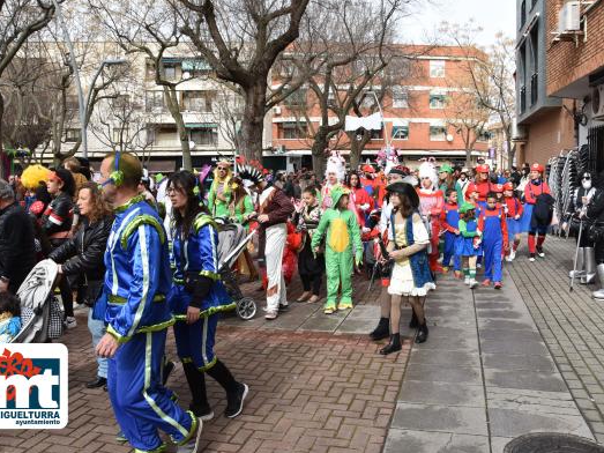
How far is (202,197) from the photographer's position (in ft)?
15.1

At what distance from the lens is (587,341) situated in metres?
6.37

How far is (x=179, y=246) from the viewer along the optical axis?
4298 millimetres

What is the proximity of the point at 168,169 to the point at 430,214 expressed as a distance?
48158mm

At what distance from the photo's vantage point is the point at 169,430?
361 centimetres

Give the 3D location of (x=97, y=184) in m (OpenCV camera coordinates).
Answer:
(-1.61, -0.33, 4.75)

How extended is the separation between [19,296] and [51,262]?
422 mm

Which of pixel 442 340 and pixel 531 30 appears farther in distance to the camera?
pixel 531 30

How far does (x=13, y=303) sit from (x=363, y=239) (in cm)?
609

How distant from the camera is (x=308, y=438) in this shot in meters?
4.17

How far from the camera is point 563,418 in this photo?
4386 millimetres

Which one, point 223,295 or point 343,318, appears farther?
point 343,318

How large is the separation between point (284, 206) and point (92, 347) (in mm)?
2779

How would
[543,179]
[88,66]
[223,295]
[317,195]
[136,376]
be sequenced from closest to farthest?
[136,376] < [223,295] < [317,195] < [543,179] < [88,66]

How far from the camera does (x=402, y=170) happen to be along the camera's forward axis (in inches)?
309

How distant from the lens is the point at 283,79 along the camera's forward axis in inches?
1297

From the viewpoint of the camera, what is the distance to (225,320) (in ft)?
25.0

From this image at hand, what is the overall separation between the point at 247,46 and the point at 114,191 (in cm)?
2834

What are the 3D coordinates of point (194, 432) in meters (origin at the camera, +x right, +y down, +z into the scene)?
(-0.67, 1.29, 3.77)

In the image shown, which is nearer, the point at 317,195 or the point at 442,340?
the point at 442,340

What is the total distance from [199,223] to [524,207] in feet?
33.6

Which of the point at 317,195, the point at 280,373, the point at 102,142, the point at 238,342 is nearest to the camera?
the point at 280,373

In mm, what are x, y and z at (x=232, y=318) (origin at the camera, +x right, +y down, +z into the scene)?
(-890, 1179, 7738)
